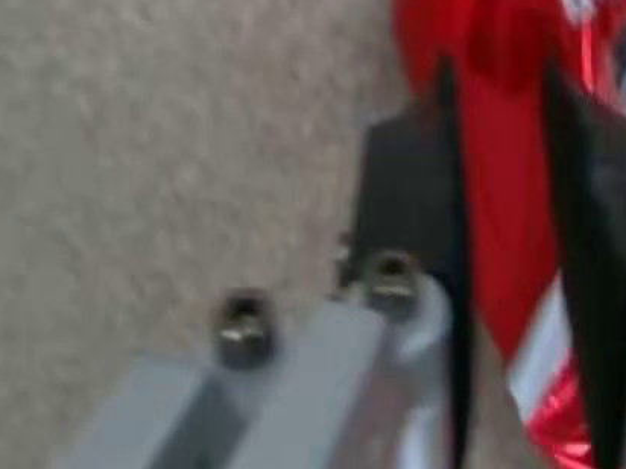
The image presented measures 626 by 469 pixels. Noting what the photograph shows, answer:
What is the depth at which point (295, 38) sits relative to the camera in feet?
0.539

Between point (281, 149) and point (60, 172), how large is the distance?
0.139 ft

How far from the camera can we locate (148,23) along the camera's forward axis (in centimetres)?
15.6

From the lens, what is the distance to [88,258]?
0.151m

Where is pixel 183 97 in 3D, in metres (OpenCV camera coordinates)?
(-0.026, -0.021, 0.157)

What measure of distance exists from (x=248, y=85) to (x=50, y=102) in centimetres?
3.7

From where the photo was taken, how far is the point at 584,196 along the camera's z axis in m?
0.098

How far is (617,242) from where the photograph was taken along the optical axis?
0.288 ft

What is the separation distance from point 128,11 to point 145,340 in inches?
1.93

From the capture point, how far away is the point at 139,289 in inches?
6.02

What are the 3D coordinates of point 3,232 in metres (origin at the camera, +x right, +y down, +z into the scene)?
(-0.055, -0.001, 0.148)

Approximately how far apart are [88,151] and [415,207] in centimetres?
7.9

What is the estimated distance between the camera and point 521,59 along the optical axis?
13.5cm

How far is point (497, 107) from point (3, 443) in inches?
3.92

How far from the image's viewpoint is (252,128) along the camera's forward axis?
16.0 centimetres

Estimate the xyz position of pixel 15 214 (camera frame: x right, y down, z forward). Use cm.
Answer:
(-5.3, -0.3, 14.8)

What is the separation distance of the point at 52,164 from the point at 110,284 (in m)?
0.020

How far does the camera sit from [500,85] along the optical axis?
0.137 meters

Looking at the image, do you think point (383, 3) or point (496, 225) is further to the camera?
point (383, 3)
